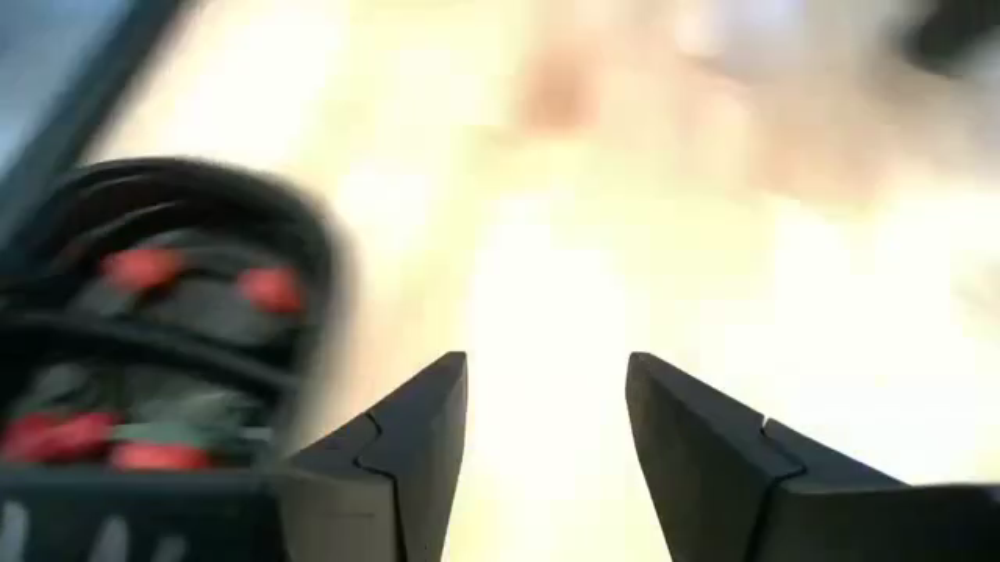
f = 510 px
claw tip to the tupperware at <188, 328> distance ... 21 centimetres
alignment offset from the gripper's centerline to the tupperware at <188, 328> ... 16 centimetres left; 5 centimetres down
